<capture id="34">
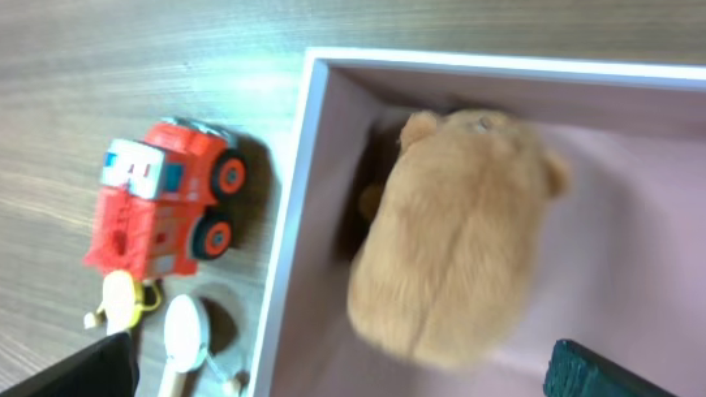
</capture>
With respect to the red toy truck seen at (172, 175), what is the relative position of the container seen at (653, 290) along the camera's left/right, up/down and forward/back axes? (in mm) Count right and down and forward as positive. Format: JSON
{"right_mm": 246, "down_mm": 58, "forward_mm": -46}
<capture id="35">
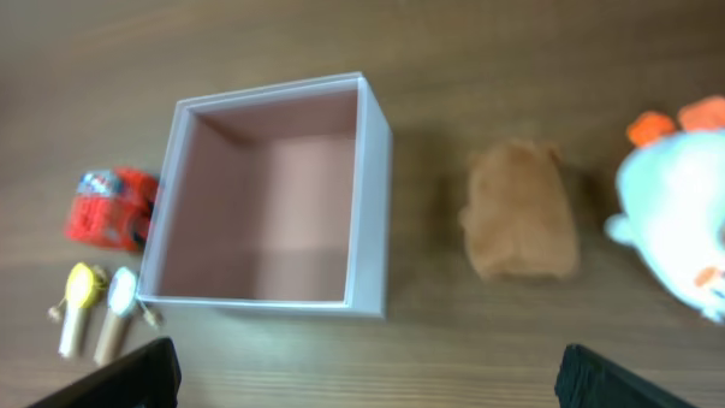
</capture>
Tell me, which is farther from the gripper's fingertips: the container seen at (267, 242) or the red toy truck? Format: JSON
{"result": "red toy truck"}
